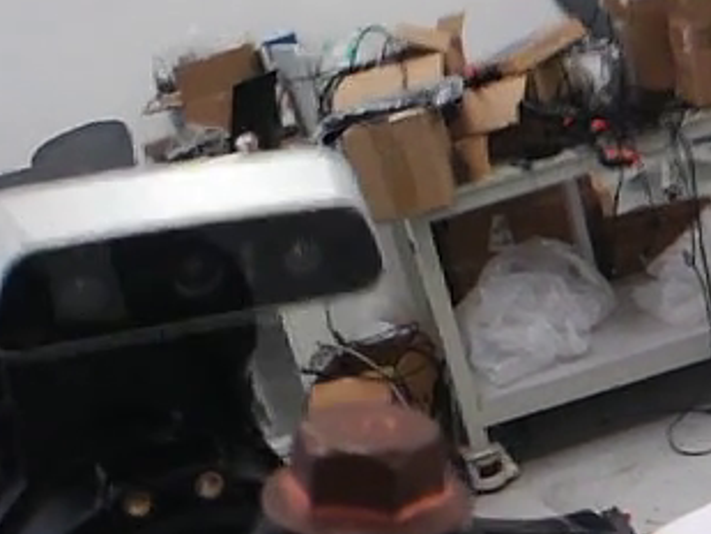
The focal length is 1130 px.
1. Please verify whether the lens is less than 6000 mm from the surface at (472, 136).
Yes
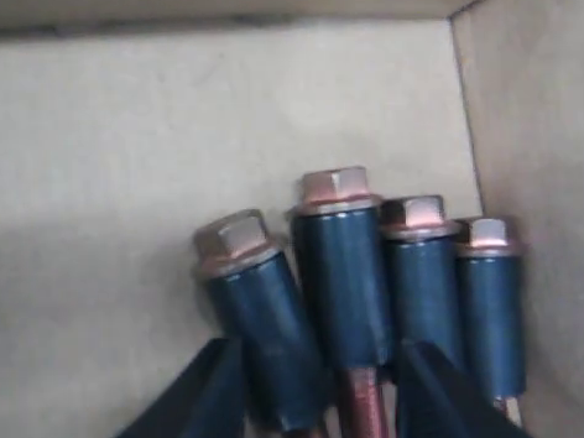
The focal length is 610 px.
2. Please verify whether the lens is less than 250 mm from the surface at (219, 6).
Yes
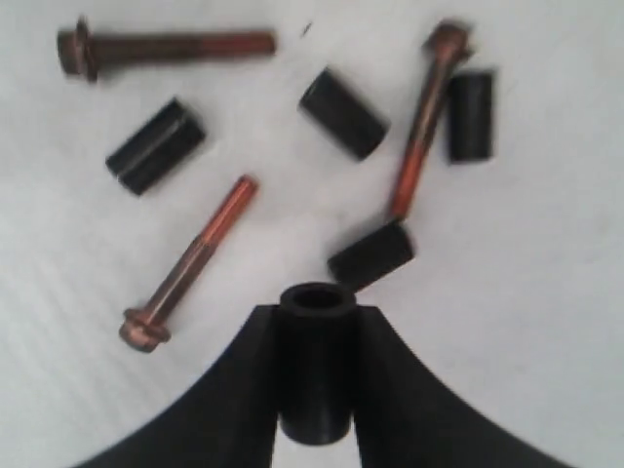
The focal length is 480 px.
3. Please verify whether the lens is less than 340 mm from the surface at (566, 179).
Yes
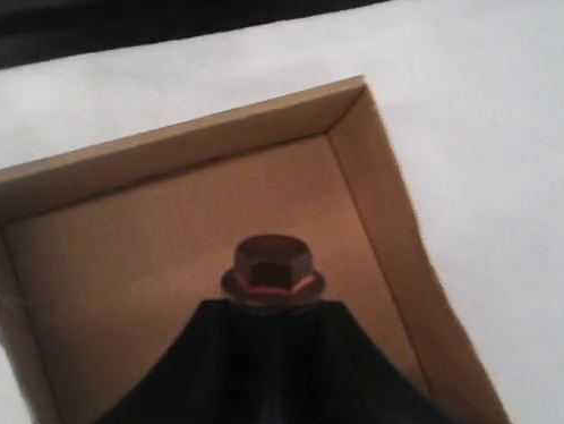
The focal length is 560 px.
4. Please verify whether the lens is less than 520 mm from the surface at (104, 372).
Yes
